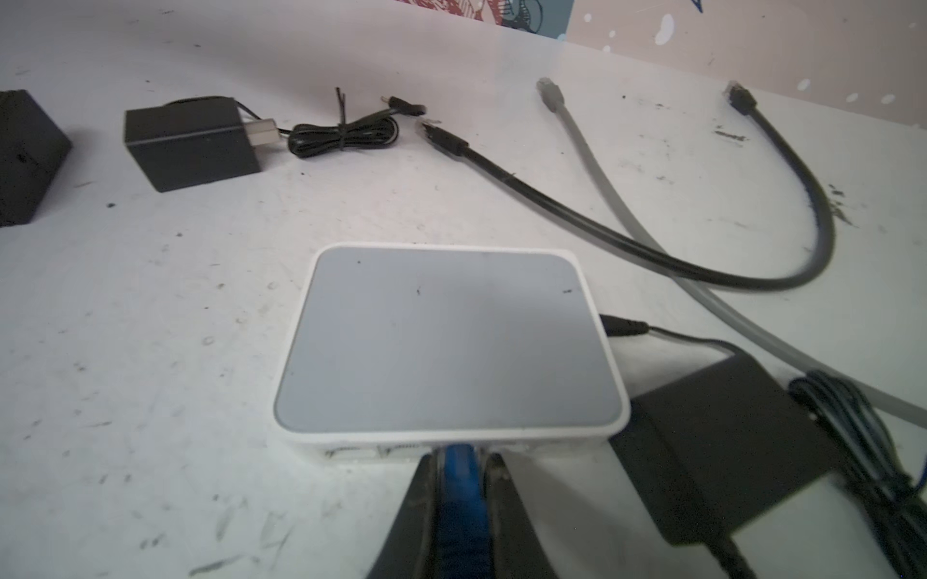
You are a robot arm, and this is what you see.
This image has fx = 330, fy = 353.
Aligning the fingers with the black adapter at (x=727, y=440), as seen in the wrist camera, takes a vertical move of 0.4 inches up.
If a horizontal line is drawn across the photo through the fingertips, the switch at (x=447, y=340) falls above it.
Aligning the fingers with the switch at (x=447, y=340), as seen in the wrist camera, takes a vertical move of 1.0 inches up.
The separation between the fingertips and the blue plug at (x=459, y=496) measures 0.5 inches.
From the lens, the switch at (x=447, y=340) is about 4.1 inches away.
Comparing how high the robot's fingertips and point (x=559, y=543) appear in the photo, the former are higher.
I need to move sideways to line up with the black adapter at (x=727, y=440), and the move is 3.0 inches right.
